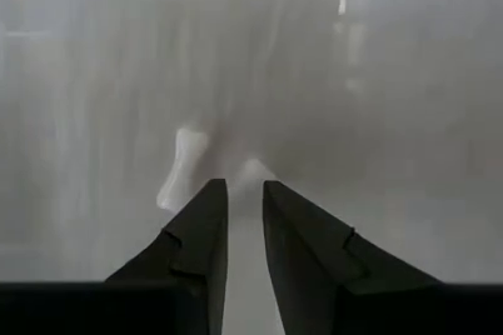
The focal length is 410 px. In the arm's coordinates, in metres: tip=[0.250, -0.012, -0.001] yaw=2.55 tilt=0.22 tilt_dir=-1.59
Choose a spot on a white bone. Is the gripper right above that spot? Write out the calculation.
White bone: at (179, 169)
Spot straight below the gripper: (247, 190)
Gap right in the image: about -0.020 m
Gap up in the image: about 0.006 m
Image right, in the arm's axes = (cos(yaw), sin(yaw)) = (cos(2.55), sin(2.55)) = (-0.830, 0.558)
Image up, in the arm's axes = (-sin(yaw), cos(yaw)) = (-0.558, -0.830)
Move = gap right * image right + gap up * image up = -0.020 * (-0.830, 0.558) + 0.006 * (-0.558, -0.830) = (0.013, -0.016) m
Goal = tip + move = (0.250, -0.012) + (0.013, -0.016) = (0.263, -0.028) m
Distance to move = sqrt(0.013^2 + (-0.016)^2) = 0.021 m
Lined up (within 0.02 m)? 0.021 >= 0.02, so no
